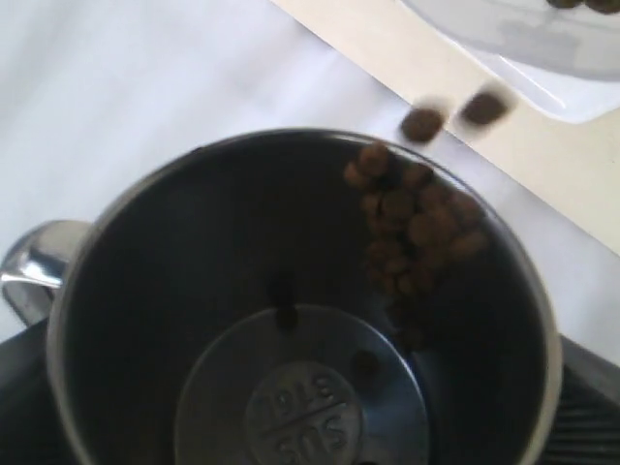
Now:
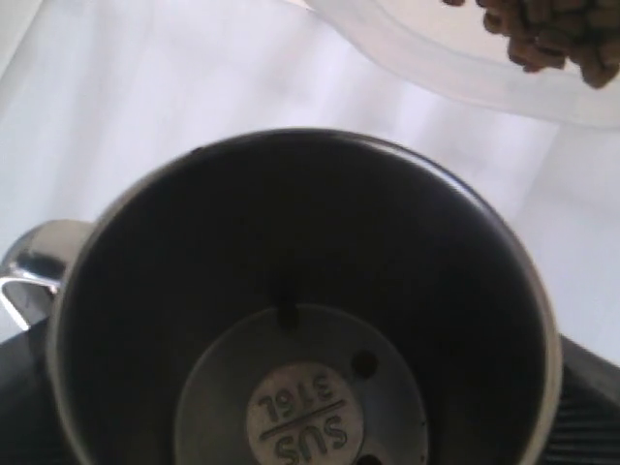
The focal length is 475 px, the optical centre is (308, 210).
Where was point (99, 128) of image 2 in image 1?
[40, 71]
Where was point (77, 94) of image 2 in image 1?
[29, 30]
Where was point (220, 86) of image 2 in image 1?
[184, 68]
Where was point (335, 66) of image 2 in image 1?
[306, 85]
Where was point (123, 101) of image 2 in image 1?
[76, 51]
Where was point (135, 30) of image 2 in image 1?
out of view
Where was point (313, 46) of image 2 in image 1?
[290, 59]
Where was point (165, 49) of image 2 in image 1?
[138, 15]
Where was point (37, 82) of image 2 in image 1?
out of view
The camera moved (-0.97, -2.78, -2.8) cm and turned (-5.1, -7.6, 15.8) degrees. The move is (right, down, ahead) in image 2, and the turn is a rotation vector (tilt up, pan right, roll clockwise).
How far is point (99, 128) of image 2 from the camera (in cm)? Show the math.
Same point in image 1: (40, 71)
Lens distortion: small
Without the rotation = (40, 71) rotated by (5.1, 7.6, -15.8) degrees = (81, 103)
Shift in y = 103 - 128 = -25 px
Pixels from centre = 103 - 210 = -107 px
Depth = (focal length * move down - pixels from centre * move ahead) / shift = (475 * (-2.78) - (-107) * (-2.8)) / (-25) = (-1320.5 - 299.6) / (-25) = -1620.1 / (-25) = 64.8 cm
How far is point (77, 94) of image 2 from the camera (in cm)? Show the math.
Same point in image 1: (29, 30)
Lens distortion: small
Without the rotation = (29, 30) rotated by (5.1, 7.6, -15.8) degrees = (59, 68)
Shift in y = 68 - 94 = -26 px
Pixels from centre = 68 - 210 = -142 px
Depth = (focal length * move down - pixels from centre * move ahead) / shift = (475 * (-2.78) - (-142) * (-2.8)) / (-26) = (-1320.5 - 397.6) / (-26) = -1718.1 / (-26) = 66.1 cm
